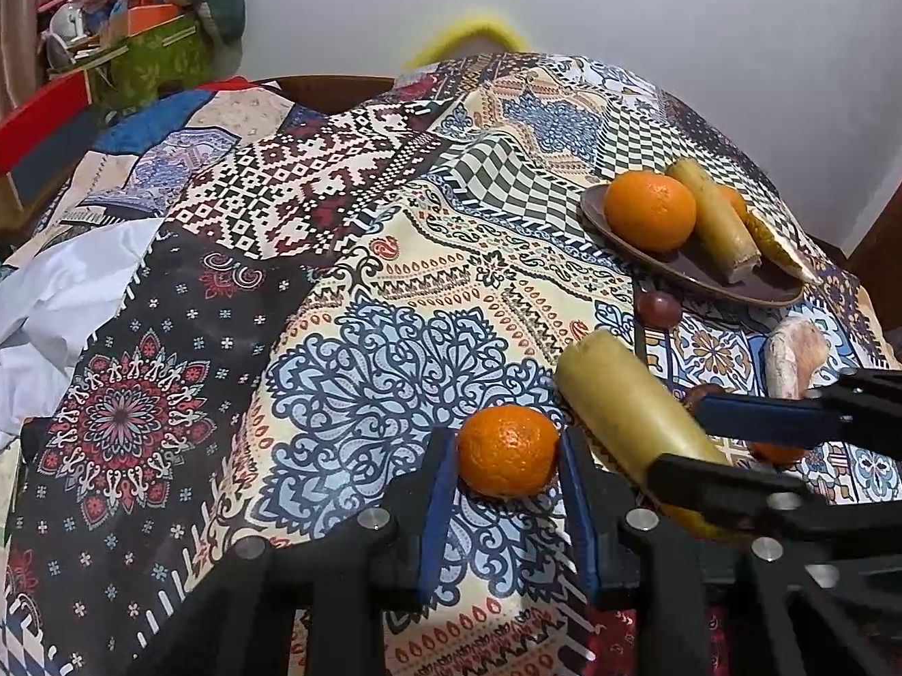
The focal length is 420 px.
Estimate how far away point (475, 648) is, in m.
0.100
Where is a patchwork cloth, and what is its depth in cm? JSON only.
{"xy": [390, 268], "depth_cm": 19.3}
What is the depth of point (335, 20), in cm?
101.9
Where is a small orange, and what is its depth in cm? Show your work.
Position in the image: (507, 443)
Opposite edges: (507, 405), (507, 497)
Size in pixels = 497 - 405 = 92 px
Real size ≈ 2.8 cm
Distance = focal length × real size / size in pixels = 420 × 2.8 / 92 = 12.8 cm
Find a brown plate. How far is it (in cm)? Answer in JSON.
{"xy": [761, 283], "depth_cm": 28.9}
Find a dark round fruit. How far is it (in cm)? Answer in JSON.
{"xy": [658, 311], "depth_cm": 22.3}
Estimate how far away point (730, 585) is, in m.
0.060
